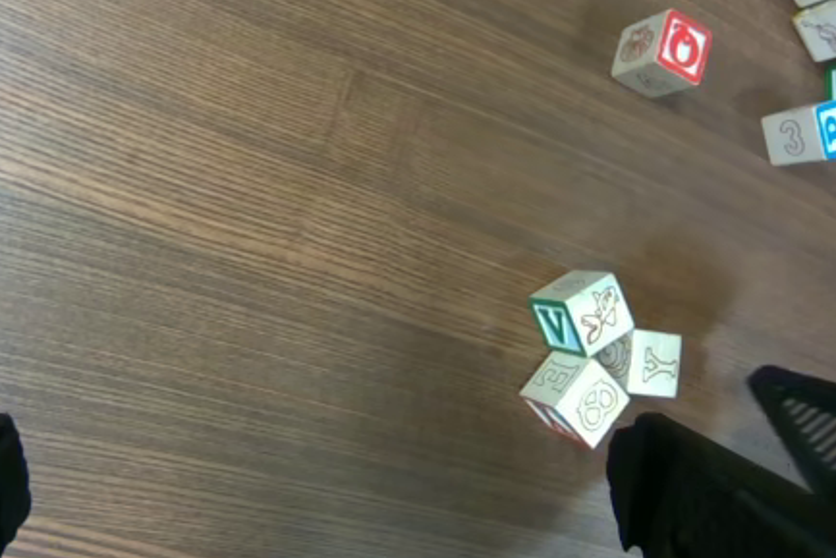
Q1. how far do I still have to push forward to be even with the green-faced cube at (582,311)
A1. 167 mm

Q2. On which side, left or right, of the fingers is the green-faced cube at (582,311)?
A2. right

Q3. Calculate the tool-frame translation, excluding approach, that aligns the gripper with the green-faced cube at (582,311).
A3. 116 mm to the right, then 88 mm down

